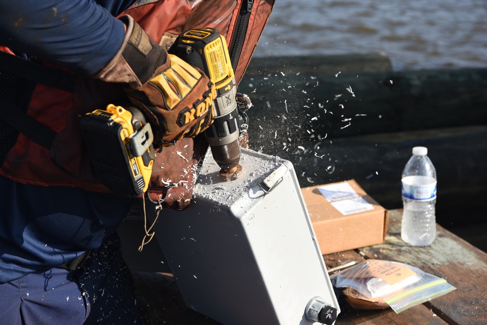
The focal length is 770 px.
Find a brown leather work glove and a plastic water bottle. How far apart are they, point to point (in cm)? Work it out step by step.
Brown leather work glove: pixel (161, 86), depth ~ 100.0 cm
Plastic water bottle: pixel (419, 199), depth ~ 151.5 cm
Offset in the image plane ~ 48.4 cm
Depth offset = 151.5 - 100.0 = 51.5 cm
Straight-line distance = sqrt(offset in the image plane**2 + depth offset**2) = sqrt(48.4**2 + 51.5**2) = 70.7 cm
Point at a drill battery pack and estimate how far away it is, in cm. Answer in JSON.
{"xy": [120, 148], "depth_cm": 97.2}
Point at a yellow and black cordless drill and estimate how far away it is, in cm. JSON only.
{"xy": [135, 135], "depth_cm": 98.0}
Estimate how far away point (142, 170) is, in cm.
101.6
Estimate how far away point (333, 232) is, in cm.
147.8
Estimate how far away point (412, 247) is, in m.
1.509
